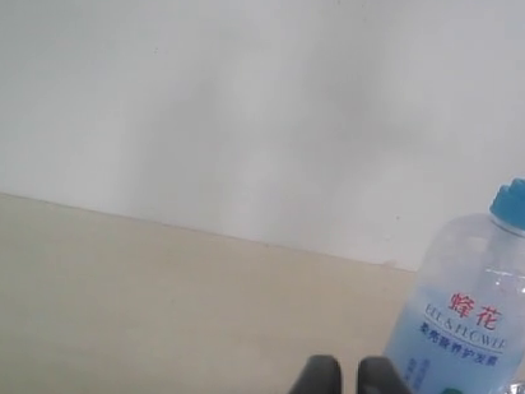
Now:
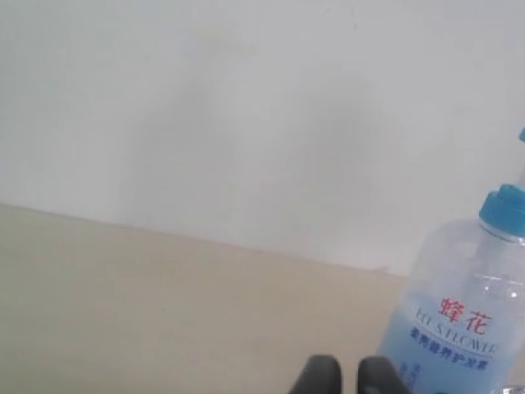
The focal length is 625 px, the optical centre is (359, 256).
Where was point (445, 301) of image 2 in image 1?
[455, 296]
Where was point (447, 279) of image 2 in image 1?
[458, 274]
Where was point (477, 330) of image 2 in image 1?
[487, 326]
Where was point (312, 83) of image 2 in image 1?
[323, 75]
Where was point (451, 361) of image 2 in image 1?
[461, 356]
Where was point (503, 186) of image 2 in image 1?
[515, 181]
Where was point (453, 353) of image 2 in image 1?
[462, 349]
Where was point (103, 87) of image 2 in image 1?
[115, 78]
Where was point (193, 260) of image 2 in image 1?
[202, 252]
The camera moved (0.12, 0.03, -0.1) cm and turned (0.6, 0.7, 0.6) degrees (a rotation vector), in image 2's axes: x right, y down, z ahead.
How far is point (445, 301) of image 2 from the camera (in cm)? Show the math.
Match in image 1: (455, 296)
Lens distortion: small
Without the rotation = (455, 296) rotated by (-0.6, -0.7, -0.6) degrees = (448, 302)
Shift in x = 448 − 445 = 3 px, too small to triangulate
Depth ≈ 37.3 cm
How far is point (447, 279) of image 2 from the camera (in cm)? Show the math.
Match in image 1: (458, 274)
Lens distortion: small
Without the rotation = (458, 274) rotated by (-0.6, -0.7, -0.6) degrees = (450, 280)
Shift in x = 450 − 447 = 3 px, too small to triangulate
Depth ≈ 37.5 cm
